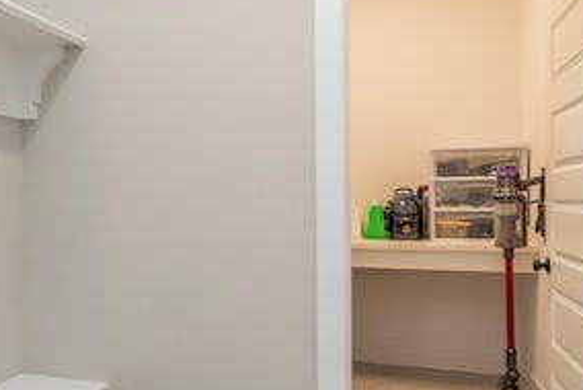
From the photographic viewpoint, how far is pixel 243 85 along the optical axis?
1.95 metres

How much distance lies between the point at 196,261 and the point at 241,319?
25 centimetres

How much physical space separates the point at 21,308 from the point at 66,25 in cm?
111

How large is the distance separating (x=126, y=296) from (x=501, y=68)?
296 cm

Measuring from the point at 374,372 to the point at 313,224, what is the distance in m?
2.49

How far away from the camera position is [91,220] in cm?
205

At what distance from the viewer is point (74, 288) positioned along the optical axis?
6.78 feet

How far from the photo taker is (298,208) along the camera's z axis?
1906mm

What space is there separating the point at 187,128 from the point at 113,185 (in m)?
0.35

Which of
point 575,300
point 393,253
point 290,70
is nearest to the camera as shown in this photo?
point 290,70

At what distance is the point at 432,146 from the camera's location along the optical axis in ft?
13.3

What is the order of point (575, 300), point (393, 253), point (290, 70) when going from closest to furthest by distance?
1. point (290, 70)
2. point (575, 300)
3. point (393, 253)

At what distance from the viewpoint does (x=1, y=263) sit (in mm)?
1968

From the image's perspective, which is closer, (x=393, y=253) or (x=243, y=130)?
(x=243, y=130)

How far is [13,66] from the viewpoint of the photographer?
1948mm

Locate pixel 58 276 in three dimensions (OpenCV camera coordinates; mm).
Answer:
(-896, 311, 2079)

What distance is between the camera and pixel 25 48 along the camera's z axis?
1.98m

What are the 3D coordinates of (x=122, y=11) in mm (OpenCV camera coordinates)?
(-627, -675, 2031)

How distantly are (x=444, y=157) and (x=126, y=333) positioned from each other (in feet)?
8.58

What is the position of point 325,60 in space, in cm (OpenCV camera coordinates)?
(9, -43, 188)

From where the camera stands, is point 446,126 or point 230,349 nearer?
point 230,349

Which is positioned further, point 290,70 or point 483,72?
point 483,72

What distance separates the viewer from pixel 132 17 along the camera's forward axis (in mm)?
2023
